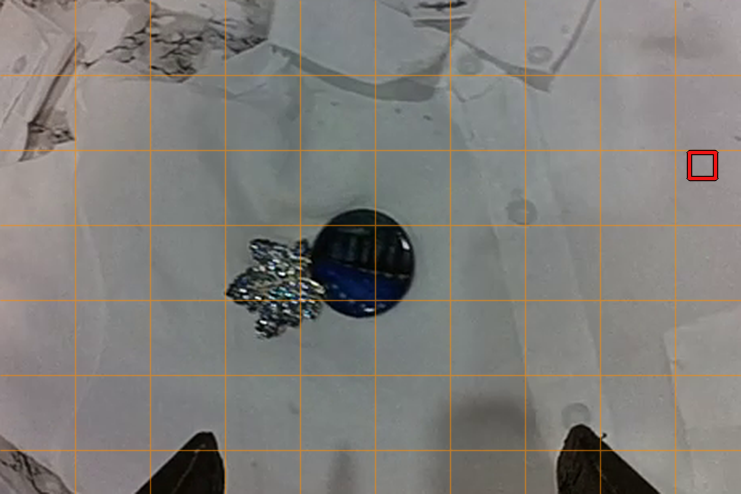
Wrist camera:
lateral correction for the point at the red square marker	right
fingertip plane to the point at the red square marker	13.2 centimeters
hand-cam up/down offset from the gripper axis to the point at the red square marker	up: 0.3 centimeters
